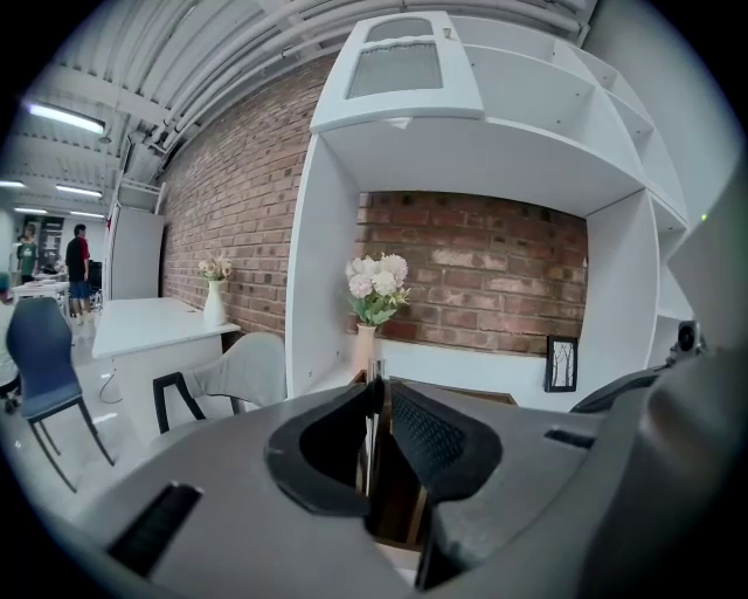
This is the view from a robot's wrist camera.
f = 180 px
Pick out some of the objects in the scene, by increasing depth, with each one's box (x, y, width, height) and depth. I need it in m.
1. white flower bouquet: [346, 254, 63, 72]; 0.309 m
2. pink vase: [353, 324, 23, 49]; 0.413 m
3. grey armchair: [153, 332, 133, 114]; 0.531 m
4. white vase: [203, 281, 24, 45]; 0.621 m

